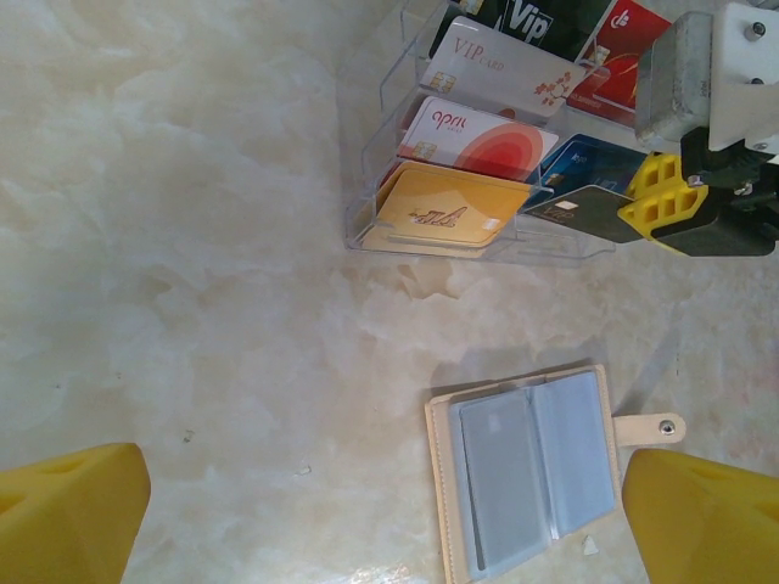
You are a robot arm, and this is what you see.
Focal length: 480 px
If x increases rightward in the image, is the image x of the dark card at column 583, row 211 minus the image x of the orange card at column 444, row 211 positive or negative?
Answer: positive
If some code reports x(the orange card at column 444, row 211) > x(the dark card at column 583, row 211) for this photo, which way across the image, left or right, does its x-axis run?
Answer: left
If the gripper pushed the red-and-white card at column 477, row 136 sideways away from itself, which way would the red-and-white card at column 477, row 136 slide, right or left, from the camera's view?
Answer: right
